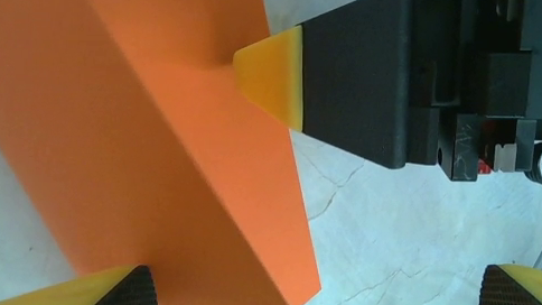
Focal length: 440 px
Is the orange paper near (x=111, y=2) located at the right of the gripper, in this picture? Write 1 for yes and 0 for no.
0

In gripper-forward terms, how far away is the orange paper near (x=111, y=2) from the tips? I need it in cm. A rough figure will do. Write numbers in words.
eight centimetres

